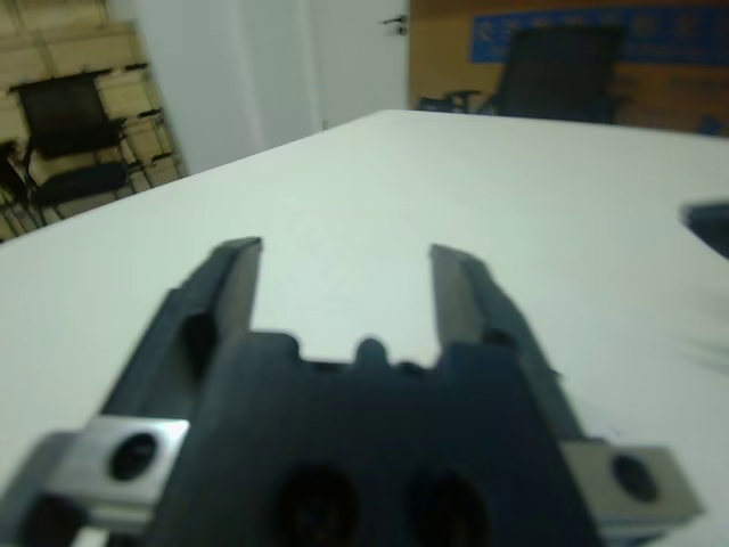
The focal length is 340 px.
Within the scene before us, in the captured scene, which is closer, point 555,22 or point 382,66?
point 555,22

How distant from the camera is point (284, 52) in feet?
8.036

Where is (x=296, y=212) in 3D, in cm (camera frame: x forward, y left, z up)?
(40.9, 5.8, 7.6)

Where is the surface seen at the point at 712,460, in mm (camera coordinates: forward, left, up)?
(144, -169, -85)

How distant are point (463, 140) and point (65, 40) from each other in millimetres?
2416

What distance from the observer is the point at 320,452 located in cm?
4.3

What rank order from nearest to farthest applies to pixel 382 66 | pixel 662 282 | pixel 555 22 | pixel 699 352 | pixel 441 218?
1. pixel 699 352
2. pixel 662 282
3. pixel 441 218
4. pixel 555 22
5. pixel 382 66

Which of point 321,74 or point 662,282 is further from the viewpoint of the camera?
point 321,74

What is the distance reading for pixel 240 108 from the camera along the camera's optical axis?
7.911 ft

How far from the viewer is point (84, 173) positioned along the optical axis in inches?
68.60

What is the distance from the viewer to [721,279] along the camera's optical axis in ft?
0.796

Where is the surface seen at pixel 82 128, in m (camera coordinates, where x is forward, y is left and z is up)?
(1.776, 1.399, 0.786)

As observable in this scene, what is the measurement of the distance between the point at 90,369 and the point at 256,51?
268.5cm

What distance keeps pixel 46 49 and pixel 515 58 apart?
7.883ft

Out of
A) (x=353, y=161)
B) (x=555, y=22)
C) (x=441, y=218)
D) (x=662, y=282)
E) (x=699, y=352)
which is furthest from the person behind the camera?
(x=555, y=22)

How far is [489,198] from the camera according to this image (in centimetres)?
39.2

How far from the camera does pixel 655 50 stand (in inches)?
58.77

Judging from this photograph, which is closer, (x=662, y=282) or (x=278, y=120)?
(x=662, y=282)

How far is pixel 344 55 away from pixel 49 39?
1.794 meters

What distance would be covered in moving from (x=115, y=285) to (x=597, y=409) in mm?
383

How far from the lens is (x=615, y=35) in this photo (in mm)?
1166

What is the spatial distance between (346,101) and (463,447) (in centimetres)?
294.9

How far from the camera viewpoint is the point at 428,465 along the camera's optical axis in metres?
0.043
